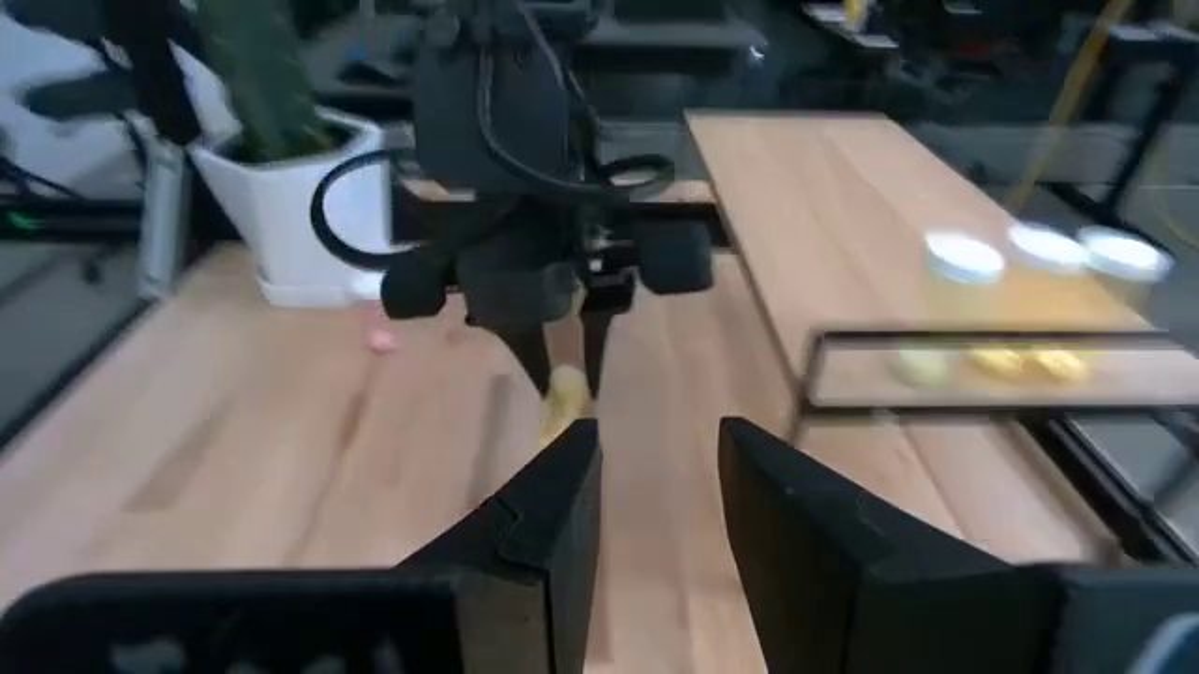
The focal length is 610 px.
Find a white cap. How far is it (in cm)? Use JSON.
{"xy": [963, 261], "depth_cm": 23.2}
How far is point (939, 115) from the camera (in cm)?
309.7
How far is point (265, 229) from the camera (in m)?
0.496
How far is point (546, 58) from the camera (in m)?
0.229
